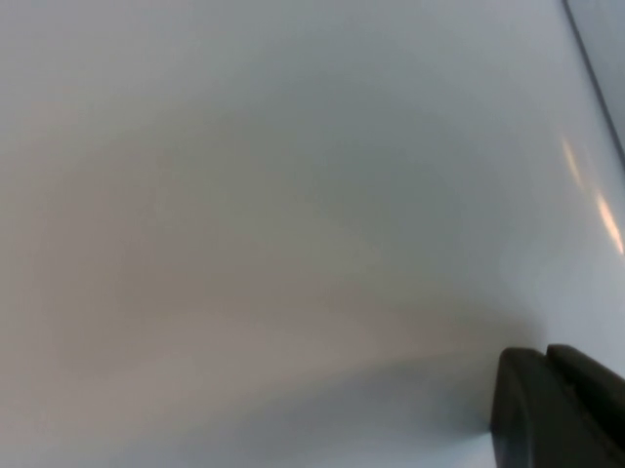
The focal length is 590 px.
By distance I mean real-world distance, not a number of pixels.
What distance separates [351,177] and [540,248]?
1.64 inches

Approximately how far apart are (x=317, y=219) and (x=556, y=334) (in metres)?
0.05

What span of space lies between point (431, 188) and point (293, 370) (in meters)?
0.05

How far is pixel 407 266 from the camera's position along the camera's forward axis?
0.12 meters

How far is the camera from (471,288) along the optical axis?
12.0 cm

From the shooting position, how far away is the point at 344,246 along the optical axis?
0.384ft

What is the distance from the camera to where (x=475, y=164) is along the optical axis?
0.12 m

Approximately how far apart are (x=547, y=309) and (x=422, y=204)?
1.33 inches

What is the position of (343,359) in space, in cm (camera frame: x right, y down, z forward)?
(0.7, 2.3, 11.7)

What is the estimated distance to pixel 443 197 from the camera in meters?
0.12

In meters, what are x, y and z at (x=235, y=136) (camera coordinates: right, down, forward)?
(-0.014, -0.021, 0.117)

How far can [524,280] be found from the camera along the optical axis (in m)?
0.12

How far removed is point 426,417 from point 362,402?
0.52 inches

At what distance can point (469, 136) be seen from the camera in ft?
0.40

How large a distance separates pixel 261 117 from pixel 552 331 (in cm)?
7.3

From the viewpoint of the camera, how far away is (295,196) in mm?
117

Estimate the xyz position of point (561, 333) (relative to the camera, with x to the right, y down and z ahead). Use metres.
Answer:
(0.052, 0.019, 0.122)

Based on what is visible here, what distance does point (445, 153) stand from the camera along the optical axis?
4.71 inches
